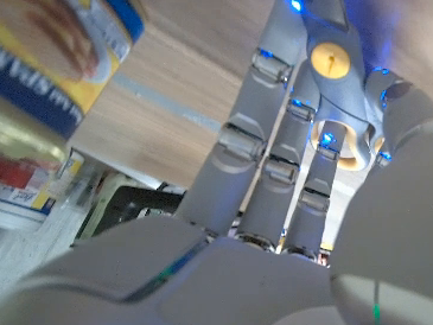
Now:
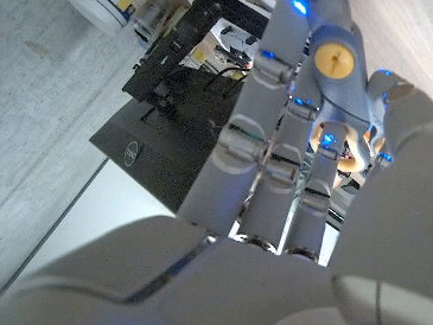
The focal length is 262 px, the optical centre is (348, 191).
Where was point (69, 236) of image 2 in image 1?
out of view
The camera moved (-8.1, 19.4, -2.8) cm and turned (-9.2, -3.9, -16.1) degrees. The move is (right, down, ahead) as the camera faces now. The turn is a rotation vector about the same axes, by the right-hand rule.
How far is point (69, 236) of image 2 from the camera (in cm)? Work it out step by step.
Same point in image 1: out of view, so can't triangulate
Depth ~ 174.6 cm
